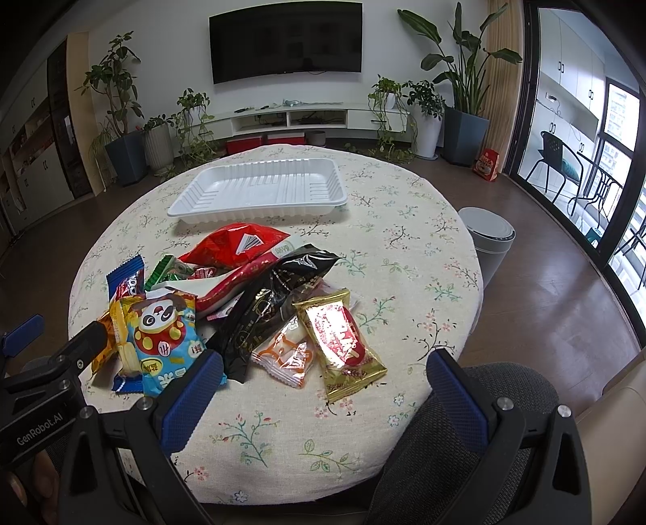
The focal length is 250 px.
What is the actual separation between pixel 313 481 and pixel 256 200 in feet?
1.270

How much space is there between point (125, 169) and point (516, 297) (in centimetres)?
320.8

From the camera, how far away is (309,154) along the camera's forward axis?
545mm

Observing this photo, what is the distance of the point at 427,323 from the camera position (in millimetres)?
214

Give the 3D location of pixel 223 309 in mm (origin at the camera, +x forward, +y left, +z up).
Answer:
(209, 91, -26)

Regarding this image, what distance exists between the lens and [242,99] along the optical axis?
1.749m

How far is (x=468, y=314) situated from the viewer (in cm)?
22.1

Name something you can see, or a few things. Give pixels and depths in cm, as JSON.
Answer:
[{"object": "grey bin", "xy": [490, 242], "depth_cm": 61.0}, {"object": "black packet", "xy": [274, 307], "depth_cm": 18.9}, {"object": "gold packet", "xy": [339, 339], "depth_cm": 17.9}]

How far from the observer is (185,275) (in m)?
0.237

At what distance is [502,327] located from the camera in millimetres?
776

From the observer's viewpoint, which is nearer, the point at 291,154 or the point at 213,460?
the point at 213,460

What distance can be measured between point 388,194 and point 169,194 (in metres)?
0.449

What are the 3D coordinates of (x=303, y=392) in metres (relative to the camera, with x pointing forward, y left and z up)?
(0.171, 0.015, -0.083)

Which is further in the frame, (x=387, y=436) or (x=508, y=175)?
(x=508, y=175)

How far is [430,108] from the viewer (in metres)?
1.610

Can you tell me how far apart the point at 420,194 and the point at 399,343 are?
12.29 inches

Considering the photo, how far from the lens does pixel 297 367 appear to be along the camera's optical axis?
178mm

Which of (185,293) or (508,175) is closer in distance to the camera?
(185,293)
